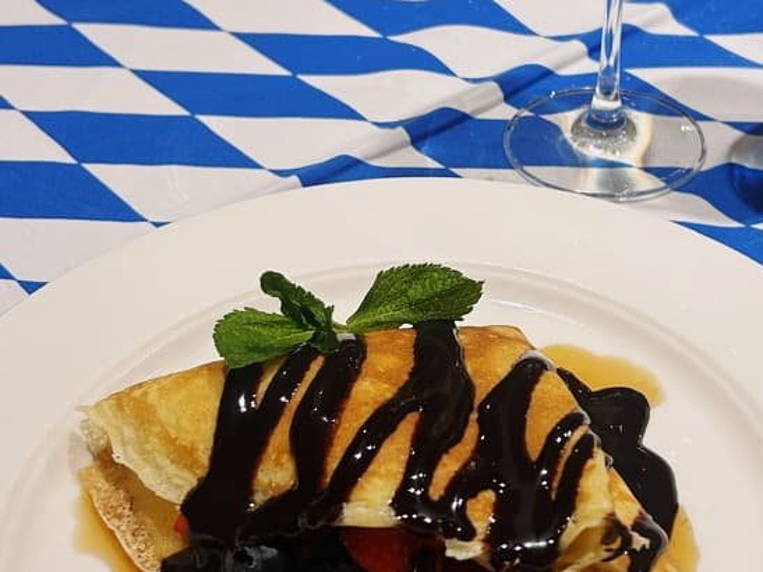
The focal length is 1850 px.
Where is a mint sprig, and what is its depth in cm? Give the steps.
Location: (321, 321)
Edge pixels: (212, 338), (480, 282)
Span in pixels = √((480 − 212)² + (338 − 282)²) = 274 px
True span ≈ 7.6 cm
Depth = focal length × true span / span in pixels = 1850 × 7.6 / 274 = 51.3 cm
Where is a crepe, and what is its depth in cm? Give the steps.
Location: (389, 465)
Edge pixels: (88, 420), (661, 529)
Span in pixels = √((661 − 88)² + (529 − 420)²) = 583 px
True span ≈ 15.5 cm
Depth = focal length × true span / span in pixels = 1850 × 15.5 / 583 = 49.2 cm
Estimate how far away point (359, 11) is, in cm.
74.8
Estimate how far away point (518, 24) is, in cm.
74.6
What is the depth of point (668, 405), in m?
0.529
